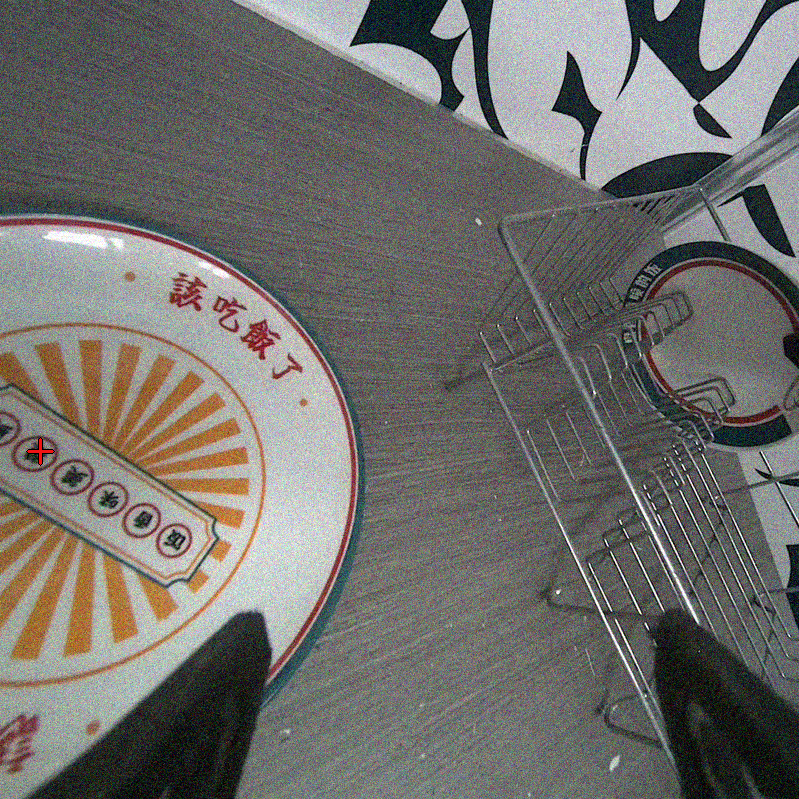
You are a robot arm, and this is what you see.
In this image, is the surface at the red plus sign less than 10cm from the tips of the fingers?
No
